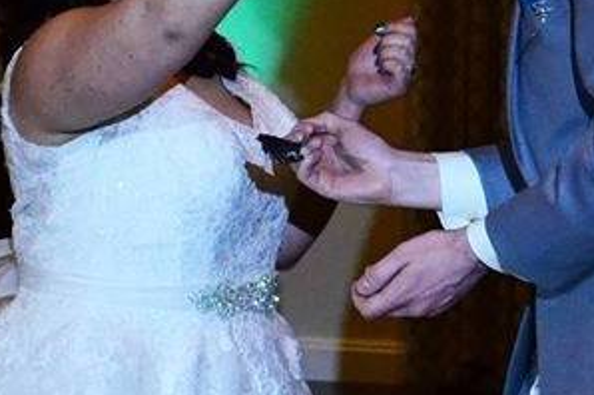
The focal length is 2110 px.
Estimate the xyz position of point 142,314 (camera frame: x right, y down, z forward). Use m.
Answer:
(-0.21, 0.16, 2.86)

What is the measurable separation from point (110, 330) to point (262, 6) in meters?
5.50

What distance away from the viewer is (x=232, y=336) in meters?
2.89

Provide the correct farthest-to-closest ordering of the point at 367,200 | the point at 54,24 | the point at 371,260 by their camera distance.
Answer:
the point at 371,260 > the point at 54,24 > the point at 367,200

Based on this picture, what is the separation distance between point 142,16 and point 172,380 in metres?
0.54

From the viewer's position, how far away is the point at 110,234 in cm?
283

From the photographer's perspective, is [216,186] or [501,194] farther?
[216,186]

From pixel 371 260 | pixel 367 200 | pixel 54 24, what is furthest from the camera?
pixel 371 260

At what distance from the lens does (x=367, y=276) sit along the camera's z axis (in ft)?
6.91

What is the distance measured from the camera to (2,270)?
124 inches

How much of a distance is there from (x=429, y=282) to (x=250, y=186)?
2.67 ft

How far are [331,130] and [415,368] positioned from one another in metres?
5.90

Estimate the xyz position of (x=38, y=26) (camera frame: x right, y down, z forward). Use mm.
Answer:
(-367, -242, 3019)

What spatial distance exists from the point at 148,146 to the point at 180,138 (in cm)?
5

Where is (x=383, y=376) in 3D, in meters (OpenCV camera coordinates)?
(0.34, 0.70, 8.24)

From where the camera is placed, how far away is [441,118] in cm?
800

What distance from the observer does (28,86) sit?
109 inches

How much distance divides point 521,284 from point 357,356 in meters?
0.87

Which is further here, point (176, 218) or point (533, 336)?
point (176, 218)

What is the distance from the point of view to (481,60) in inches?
312

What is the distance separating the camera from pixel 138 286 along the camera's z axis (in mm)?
2856

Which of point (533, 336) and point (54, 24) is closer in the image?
point (533, 336)

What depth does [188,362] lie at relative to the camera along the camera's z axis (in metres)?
2.83
